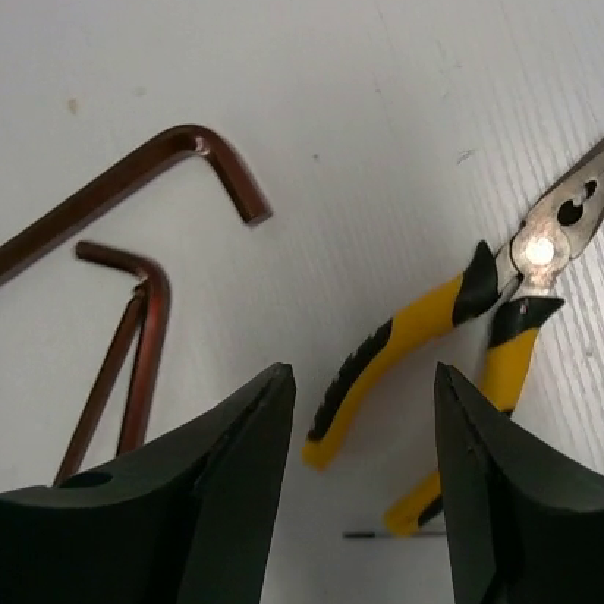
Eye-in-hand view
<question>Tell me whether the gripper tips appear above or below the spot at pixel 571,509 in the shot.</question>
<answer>above</answer>
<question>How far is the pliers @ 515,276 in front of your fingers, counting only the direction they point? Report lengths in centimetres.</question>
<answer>4.4</answer>
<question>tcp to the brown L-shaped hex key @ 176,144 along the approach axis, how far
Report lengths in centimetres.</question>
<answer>9.5</answer>
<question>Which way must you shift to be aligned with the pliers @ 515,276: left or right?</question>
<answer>right</answer>
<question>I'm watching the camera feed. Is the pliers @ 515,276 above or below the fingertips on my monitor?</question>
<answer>above</answer>
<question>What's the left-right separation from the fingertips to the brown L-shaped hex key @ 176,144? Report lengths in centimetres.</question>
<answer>left by 7.0</answer>
